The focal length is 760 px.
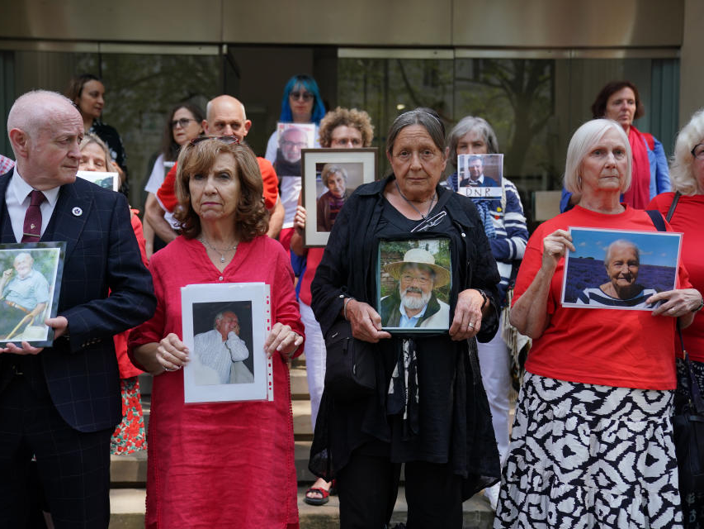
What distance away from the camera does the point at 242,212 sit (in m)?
3.21

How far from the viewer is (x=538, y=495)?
3366 millimetres

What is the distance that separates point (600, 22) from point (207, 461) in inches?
277

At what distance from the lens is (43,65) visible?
798cm

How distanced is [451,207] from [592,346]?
0.86 meters

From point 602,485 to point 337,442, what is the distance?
116 centimetres

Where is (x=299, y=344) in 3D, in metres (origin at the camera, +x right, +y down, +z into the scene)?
(-0.22, 0.33, 3.17)

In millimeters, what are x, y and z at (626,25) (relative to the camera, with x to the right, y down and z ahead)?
(2972, -2584, 8244)

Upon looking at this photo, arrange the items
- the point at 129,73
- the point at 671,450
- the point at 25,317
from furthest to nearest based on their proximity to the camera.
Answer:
the point at 129,73 → the point at 671,450 → the point at 25,317

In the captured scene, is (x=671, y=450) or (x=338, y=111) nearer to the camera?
(x=671, y=450)

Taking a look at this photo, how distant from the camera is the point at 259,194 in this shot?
3.27 metres

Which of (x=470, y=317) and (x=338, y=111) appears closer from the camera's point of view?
(x=470, y=317)

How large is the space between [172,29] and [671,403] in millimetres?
6528

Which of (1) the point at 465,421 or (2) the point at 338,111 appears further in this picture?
(2) the point at 338,111

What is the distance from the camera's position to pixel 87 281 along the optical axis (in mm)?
2949

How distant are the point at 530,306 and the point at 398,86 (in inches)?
211

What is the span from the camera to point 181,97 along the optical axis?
821cm

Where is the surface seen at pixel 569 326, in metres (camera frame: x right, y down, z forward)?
(0.96, 0.27, 3.34)

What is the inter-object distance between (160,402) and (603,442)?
1.89 meters

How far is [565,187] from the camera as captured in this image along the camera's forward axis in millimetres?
3682

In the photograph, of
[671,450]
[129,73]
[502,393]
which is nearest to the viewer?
[671,450]

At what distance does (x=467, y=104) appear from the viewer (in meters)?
8.37

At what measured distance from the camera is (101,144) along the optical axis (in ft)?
15.5
